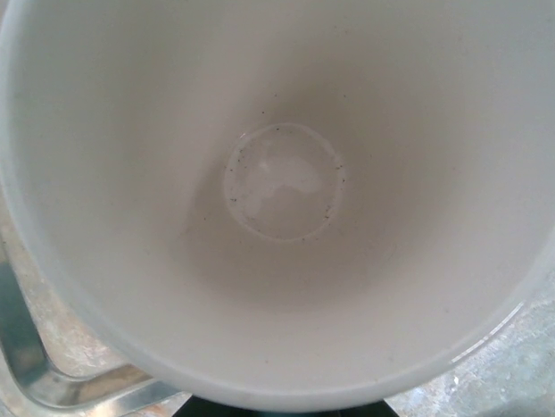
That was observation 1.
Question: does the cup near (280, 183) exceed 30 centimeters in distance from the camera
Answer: no

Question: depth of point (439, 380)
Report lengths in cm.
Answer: 16.7 centimeters

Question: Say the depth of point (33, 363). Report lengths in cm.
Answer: 16.7 centimeters

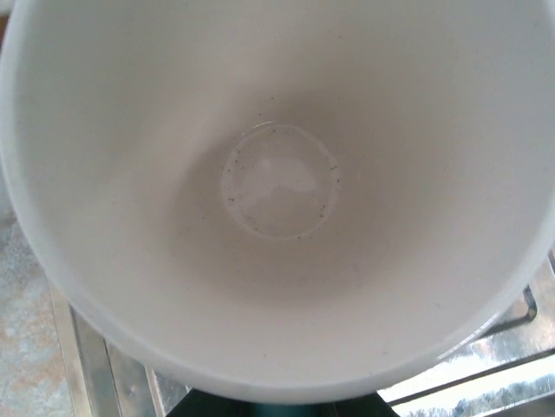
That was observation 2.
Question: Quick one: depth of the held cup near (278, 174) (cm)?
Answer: 14.9 centimeters

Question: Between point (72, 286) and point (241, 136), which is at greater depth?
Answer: point (241, 136)

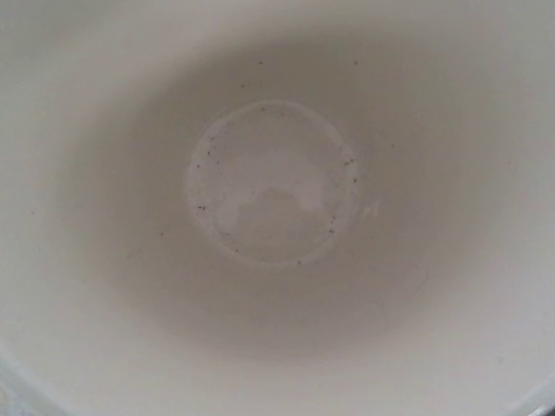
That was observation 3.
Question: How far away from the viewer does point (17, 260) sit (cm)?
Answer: 6.3 centimeters

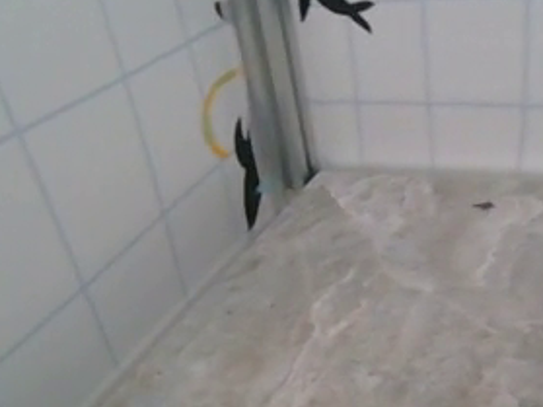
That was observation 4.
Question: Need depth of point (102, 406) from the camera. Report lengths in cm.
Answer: 40.4 centimeters

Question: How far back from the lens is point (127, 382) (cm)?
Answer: 41.5 centimeters

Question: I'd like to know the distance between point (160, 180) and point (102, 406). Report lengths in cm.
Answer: 17.3 centimeters

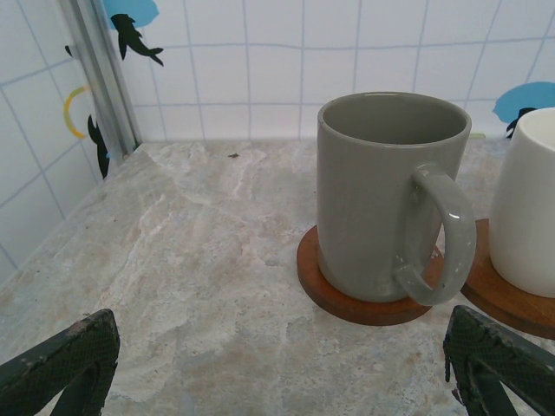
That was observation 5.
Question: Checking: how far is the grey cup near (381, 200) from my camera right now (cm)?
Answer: 17.2 centimeters

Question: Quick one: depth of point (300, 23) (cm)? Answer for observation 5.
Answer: 41.8 centimeters

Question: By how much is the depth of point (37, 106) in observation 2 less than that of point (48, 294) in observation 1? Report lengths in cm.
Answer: 10.5 centimeters

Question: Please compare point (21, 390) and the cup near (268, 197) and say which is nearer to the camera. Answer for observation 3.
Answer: point (21, 390)

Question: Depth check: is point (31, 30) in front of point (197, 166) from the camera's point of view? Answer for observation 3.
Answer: yes

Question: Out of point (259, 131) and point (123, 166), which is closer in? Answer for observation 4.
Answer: point (123, 166)

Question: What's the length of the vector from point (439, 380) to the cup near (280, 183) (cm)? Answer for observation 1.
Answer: 12.4 centimeters

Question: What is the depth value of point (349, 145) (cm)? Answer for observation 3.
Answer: 14.0 centimeters

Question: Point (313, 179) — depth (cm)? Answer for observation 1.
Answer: 14.0 centimeters

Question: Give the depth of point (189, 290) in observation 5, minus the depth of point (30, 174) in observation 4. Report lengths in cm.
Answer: -17.3 centimeters

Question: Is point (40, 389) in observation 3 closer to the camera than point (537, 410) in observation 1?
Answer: yes

